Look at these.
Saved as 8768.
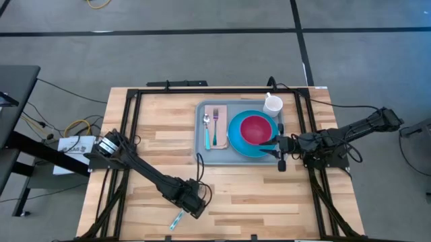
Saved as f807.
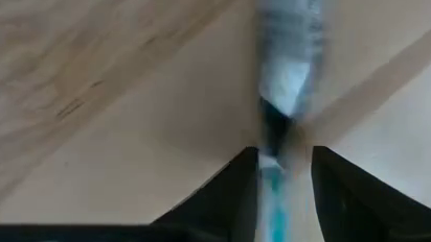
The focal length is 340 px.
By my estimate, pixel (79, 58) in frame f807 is 4in from the camera.
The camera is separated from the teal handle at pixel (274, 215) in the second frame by 5in.
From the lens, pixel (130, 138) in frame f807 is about 4in away.
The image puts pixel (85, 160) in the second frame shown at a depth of 5in.
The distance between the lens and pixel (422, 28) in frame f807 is 4in.
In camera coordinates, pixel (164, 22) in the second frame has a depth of 4in.
